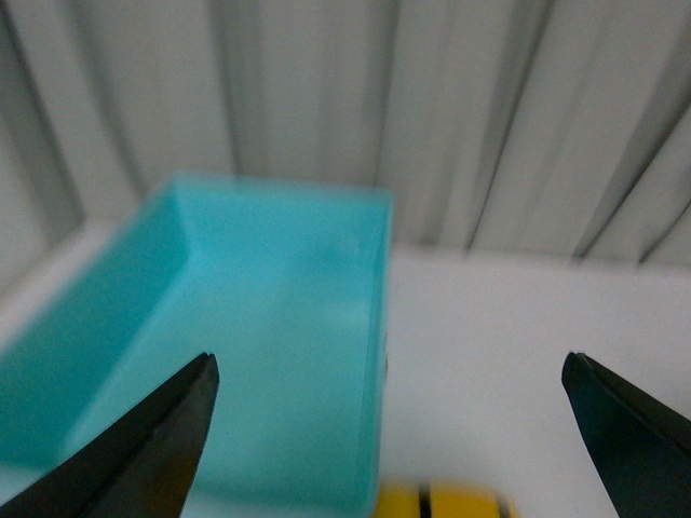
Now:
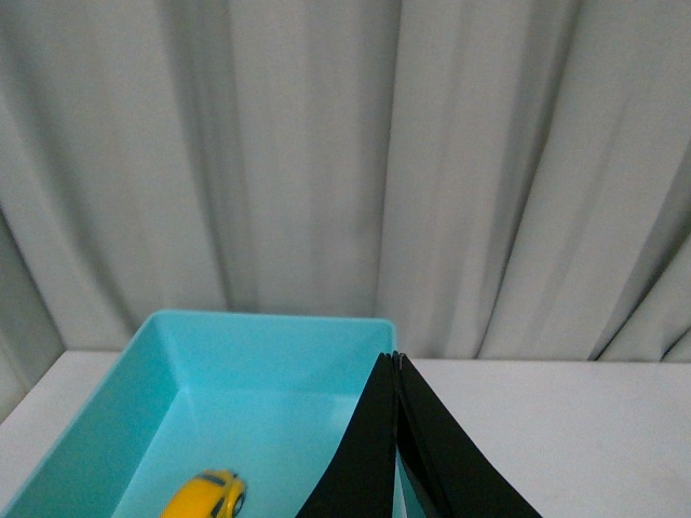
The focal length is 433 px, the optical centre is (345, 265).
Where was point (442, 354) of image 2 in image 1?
[436, 241]
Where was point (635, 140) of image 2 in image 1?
[637, 19]
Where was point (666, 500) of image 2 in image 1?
[620, 363]
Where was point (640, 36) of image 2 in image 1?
out of view
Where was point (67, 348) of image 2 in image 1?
[87, 213]
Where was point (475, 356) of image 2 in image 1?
[468, 246]
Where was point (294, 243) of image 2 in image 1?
[303, 115]
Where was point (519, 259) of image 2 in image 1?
[514, 144]
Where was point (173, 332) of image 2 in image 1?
[186, 196]
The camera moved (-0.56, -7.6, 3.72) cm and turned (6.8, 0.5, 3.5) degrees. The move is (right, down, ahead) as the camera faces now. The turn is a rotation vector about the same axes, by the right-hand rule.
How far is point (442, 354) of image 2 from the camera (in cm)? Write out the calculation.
Match in image 1: (436, 241)
Lens distortion: small
Without the rotation = (436, 241) rotated by (-6.8, -0.5, -3.5) degrees = (432, 287)
Shift in y = 287 - 354 = -67 px
Pixels from centre = 287 - 265 = 22 px
Depth = (focal length * move down - pixels from centre * move ahead) / shift = (433 * (-7.6) - 22 * 3.72) / (-67) = (-3290.8 - 81.84) / (-67) = -3372.64 / (-67) = 50.3 cm
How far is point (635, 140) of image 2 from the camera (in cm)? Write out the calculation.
Match in image 1: (637, 19)
Lens distortion: small
Without the rotation = (637, 19) rotated by (-6.8, -0.5, -3.5) degrees = (602, 68)
Shift in y = 68 - 140 = -72 px
Pixels from centre = 68 - 265 = -197 px
Depth = (focal length * move down - pixels from centre * move ahead) / shift = (433 * (-7.6) - (-197) * 3.72) / (-72) = (-3290.8 - (-732.84)) / (-72) = -2557.96 / (-72) = 35.5 cm
